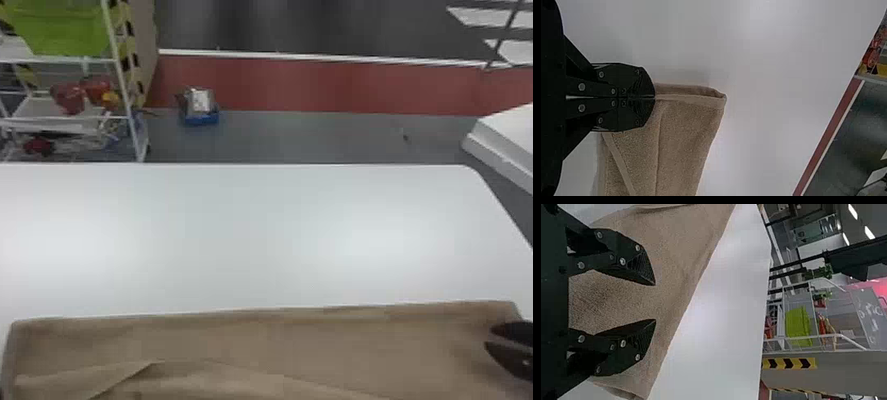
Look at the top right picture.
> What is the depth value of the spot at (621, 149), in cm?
21.9
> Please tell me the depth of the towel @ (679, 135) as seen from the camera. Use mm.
250
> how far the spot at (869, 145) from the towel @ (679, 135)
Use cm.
495.5
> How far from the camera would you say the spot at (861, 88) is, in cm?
248.5
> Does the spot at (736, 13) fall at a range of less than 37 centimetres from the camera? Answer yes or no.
Yes
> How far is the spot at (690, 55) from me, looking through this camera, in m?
0.224
